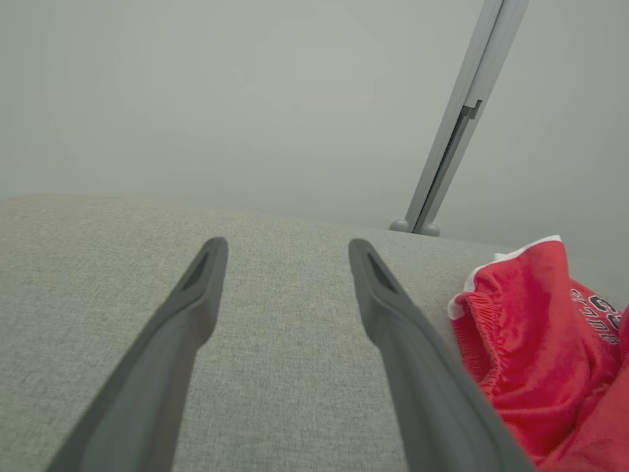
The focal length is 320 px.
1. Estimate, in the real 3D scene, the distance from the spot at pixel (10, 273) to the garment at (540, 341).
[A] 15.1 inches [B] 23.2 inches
[A] 15.1 inches
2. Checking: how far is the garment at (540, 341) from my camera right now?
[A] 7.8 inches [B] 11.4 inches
[A] 7.8 inches
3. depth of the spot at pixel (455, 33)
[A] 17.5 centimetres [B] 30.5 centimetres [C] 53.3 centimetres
[C] 53.3 centimetres
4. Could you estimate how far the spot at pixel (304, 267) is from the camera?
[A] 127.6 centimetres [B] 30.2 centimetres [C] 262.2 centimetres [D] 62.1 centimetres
[B] 30.2 centimetres
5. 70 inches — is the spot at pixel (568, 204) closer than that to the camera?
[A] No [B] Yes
[B] Yes
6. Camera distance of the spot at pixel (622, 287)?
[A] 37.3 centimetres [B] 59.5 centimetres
[A] 37.3 centimetres
